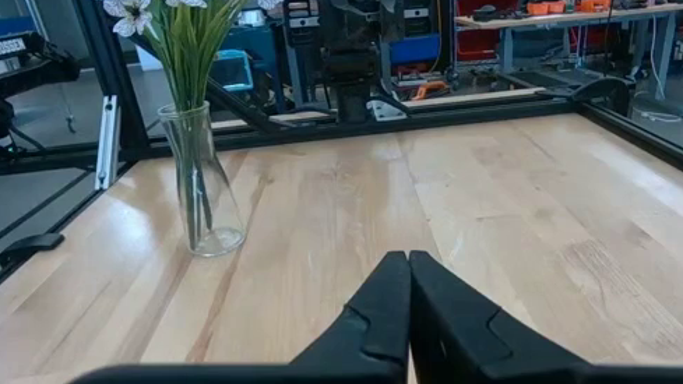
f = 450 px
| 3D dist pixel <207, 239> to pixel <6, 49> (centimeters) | 45 |
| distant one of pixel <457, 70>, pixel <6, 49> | pixel <457, 70> |
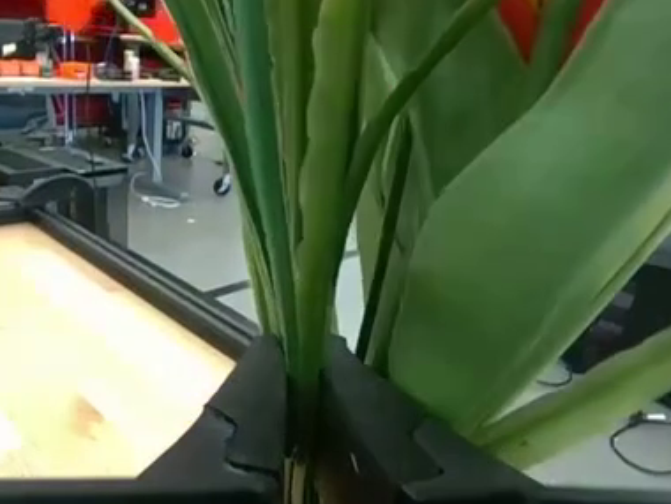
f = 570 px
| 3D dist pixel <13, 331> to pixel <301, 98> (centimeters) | 42 |
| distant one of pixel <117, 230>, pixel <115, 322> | pixel <117, 230> |
